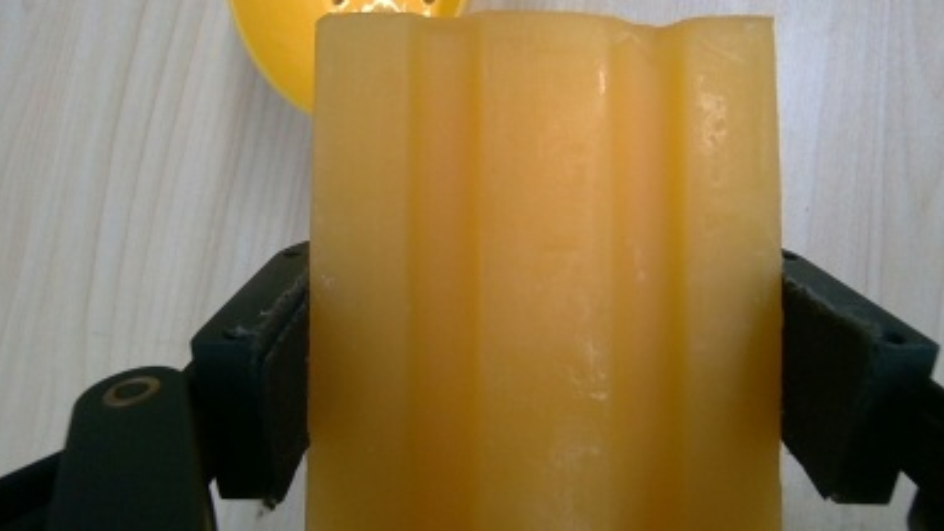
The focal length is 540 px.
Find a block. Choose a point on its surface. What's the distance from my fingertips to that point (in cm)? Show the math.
Where the fingertips would meet: at (529, 271), depth ≈ 11.4 cm
Block: at (542, 274), depth ≈ 7.4 cm
Forward = object depth - fingertip depth = 7.4 - 11.4 = -4.0 cm
Right of the fingertips ≈ -0.2 cm
Down from the fingertips ≈ -0.2 cm
Total distance = √(forward² + right² + down²) = √((-4.0)² + (-0.2)² + (-0.2)²) = 4.0 cm
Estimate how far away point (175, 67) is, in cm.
21.2
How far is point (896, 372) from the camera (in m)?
0.064
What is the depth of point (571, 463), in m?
0.073
